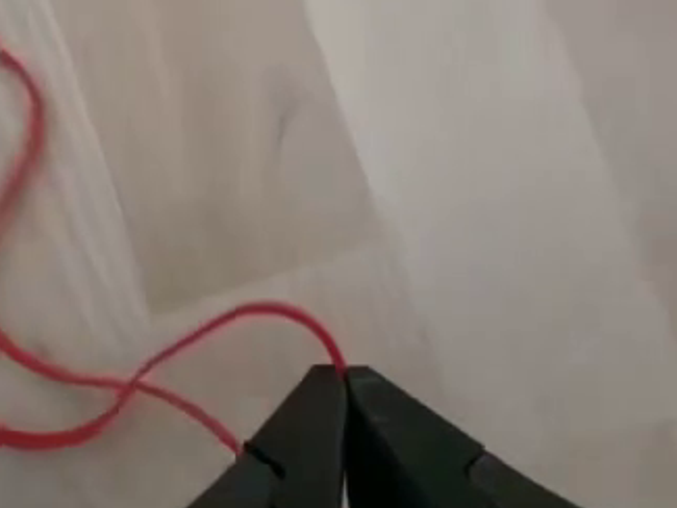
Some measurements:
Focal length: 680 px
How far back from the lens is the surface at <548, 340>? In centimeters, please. 13.4 cm.
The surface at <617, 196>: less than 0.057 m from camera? No.
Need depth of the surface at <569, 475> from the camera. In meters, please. 0.132 m.
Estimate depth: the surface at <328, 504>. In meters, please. 0.061 m.
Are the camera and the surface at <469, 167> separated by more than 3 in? Yes.
